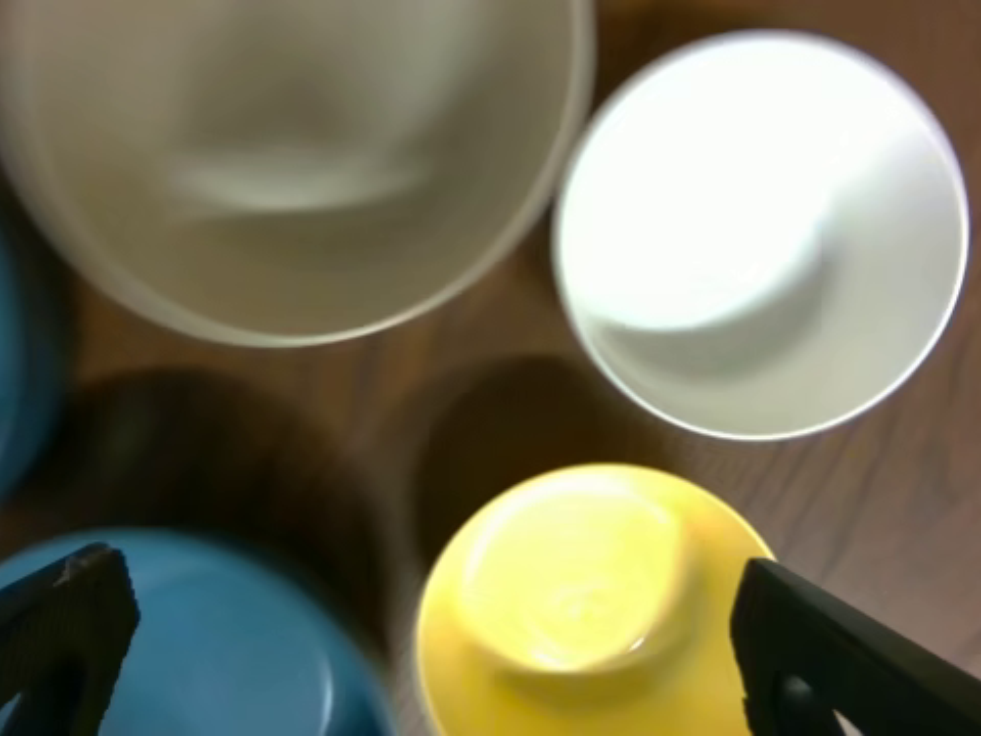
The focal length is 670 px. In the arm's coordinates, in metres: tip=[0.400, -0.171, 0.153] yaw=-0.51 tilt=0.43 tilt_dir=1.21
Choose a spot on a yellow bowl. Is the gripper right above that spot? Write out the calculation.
Yellow bowl: at (581, 583)
Where the gripper would land: (453, 455)
Error right in the picture ≈ 0.049 m
Error up in the picture ≈ -0.048 m
Picture right, in the arm's axes = (cos(yaw), sin(yaw)) = (cos(-0.51), sin(-0.51)) = (0.873, -0.488)
Picture up, in the arm's axes = (-sin(yaw), cos(yaw)) = (0.488, 0.873)
Move = error right · picture right + error up · picture up = 0.049 · (0.873, -0.488) + (-0.048) · (0.488, 0.873) = (0.019, -0.066) m
New position = tip + move = (0.400, -0.171) + (0.019, -0.066) = (0.419, -0.237) m
Length of the move = √(0.019² + (-0.066)²) = 0.069 m
Lined up (within 0.02 m)? 0.069 ≥ 0.02, so no
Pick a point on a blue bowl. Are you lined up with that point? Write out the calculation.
Blue bowl: at (203, 634)
Where the gripper would land: (453, 455)
Error right in the picture ≈ -0.099 m
Error up in the picture ≈ -0.075 m
Picture right, in the arm's axes = (cos(yaw), sin(yaw)) = (cos(-0.51), sin(-0.51)) = (0.873, -0.488)
Picture up, in the arm's axes = (-sin(yaw), cos(yaw)) = (0.488, 0.873)
Move = error right · picture right + error up · picture up = -0.099 · (0.873, -0.488) + (-0.075) · (0.488, 0.873) = (-0.123, -0.017) m
New position = tip + move = (0.400, -0.171) + (-0.123, -0.017) = (0.277, -0.188) m
Length of the move = √((-0.123)² + (-0.017)²) = 0.124 m
Lined up (within 0.02 m)? 0.124 ≥ 0.02, so no
